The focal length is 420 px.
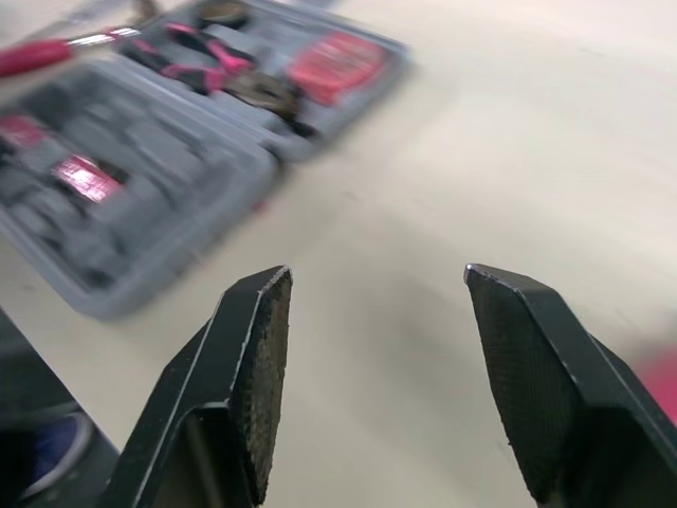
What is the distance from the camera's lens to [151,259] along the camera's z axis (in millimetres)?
195

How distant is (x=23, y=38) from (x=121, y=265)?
31.7 cm

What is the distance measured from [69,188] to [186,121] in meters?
0.08

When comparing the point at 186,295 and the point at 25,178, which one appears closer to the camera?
the point at 186,295

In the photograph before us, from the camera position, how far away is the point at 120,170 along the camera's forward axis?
23.8 centimetres

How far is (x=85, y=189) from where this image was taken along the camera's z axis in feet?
0.74

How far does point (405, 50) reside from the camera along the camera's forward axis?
273 millimetres

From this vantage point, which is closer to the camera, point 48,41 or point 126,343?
point 126,343

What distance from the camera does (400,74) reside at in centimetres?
27.3

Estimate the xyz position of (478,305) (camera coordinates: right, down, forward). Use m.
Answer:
(0.031, 0.012, 0.093)

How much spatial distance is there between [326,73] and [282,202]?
0.10 meters

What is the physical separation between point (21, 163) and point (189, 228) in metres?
0.13

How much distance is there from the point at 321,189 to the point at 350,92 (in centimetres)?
7.0

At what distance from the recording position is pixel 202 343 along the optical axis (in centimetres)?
6.5

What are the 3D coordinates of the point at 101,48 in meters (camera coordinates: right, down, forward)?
(-0.201, -0.173, 0.346)

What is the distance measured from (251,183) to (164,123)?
0.09m

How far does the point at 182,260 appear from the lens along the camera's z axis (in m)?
0.20

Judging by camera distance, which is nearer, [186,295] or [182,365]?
[182,365]

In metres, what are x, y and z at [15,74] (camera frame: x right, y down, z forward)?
(-0.265, -0.146, 0.337)

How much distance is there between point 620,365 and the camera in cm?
6.0

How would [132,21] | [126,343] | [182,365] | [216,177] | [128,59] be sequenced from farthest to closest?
[132,21] > [128,59] > [216,177] > [126,343] > [182,365]

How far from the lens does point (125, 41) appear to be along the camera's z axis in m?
0.30

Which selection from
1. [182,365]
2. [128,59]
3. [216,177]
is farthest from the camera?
[128,59]
